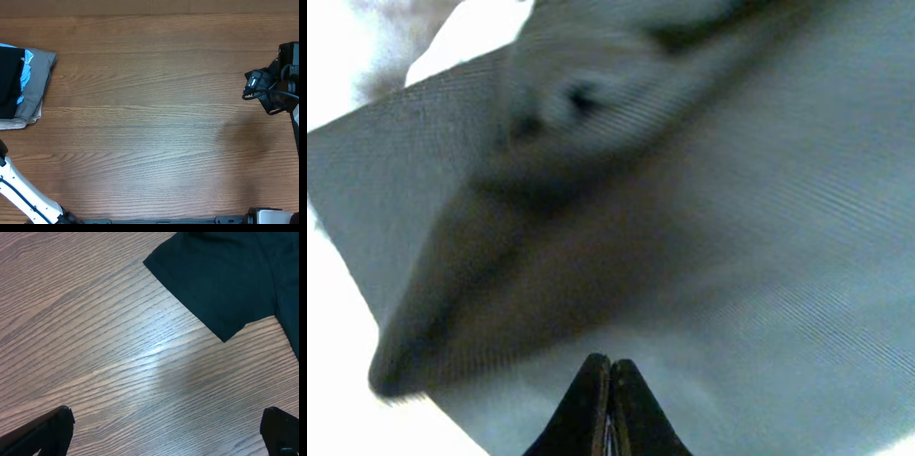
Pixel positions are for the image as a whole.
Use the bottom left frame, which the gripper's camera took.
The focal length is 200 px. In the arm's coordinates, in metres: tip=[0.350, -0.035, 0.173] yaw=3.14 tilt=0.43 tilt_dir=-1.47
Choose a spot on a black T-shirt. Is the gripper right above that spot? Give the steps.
Black T-shirt: pixel (293, 300)
Where the gripper would land: (173, 368)
Offset right in the image ≈ 0.157 m
Offset up in the image ≈ 0.091 m
Image right, in the arm's axes = (cos(yaw), sin(yaw)) = (cos(3.14), sin(3.14)) = (-1.000, 0.002)
Image up, in the arm's axes = (-sin(yaw), cos(yaw)) = (-0.002, -1.000)
Move = offset right × image right + offset up × image up = 0.157 × (-1.000, 0.002) + 0.091 × (-0.002, -1.000) = (-0.157, -0.091) m
Target = tip + move = (0.350, -0.035) + (-0.157, -0.091) = (0.193, -0.126) m
Length of the move = √((-0.157)² + (-0.091)²) = 0.181 m
Lined up (within 0.02 m)? 0.181 ≥ 0.02, so no
